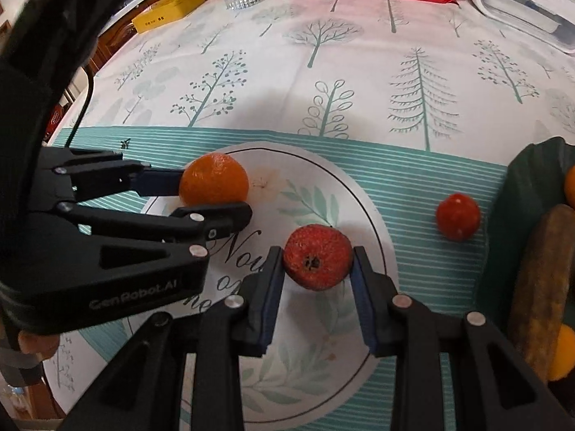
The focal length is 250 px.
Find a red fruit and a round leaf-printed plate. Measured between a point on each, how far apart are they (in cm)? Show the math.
Red fruit: pixel (316, 252), depth ≈ 10.6 cm
Round leaf-printed plate: pixel (316, 362), depth ≈ 11.5 cm
Gap across the image ≈ 6.8 cm
Depth gap = 11.5 − 10.6 = 0.9 cm
Straight-line distance = √(gap across the image² + depth gap²) = √(6.8² + 0.9²) = 6.9 cm
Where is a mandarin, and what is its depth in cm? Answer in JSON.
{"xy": [215, 178], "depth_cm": 13.8}
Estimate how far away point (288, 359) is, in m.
0.117
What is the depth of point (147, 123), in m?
0.230
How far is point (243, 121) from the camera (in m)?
0.205
